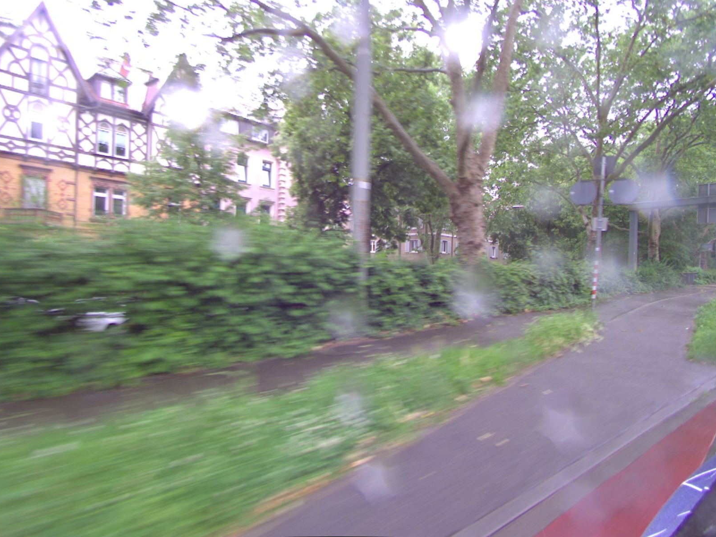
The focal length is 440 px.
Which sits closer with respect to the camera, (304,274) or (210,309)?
(210,309)

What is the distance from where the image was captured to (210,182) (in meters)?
20.2

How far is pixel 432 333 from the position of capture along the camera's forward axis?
8.97 meters

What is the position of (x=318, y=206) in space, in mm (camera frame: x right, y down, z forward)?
(-2259, -3404, 25244)

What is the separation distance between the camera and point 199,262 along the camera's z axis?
5894 millimetres

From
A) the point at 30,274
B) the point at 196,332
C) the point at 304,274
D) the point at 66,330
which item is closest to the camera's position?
the point at 30,274

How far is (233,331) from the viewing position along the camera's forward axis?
6077mm

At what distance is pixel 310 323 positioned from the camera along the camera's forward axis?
7.44 metres

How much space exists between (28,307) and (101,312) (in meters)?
0.71

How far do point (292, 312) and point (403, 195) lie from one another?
1607 centimetres

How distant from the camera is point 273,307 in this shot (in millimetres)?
6729

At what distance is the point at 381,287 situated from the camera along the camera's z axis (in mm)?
8530

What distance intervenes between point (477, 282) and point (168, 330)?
771 centimetres

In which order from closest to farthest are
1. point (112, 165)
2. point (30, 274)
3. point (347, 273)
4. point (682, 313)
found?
point (30, 274) → point (347, 273) → point (682, 313) → point (112, 165)

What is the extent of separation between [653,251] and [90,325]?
1246 inches

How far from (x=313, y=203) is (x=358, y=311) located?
17.8 meters

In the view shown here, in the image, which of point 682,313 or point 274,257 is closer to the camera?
point 274,257

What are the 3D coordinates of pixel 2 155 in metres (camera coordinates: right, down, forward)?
(-19.08, -5.82, 23.01)

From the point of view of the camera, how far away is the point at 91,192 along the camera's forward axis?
87.4 ft

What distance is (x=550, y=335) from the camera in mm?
8041

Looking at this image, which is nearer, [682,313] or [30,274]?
[30,274]

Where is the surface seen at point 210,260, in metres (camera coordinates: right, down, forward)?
(-2.04, -0.10, 6.06)

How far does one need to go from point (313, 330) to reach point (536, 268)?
8.96 m
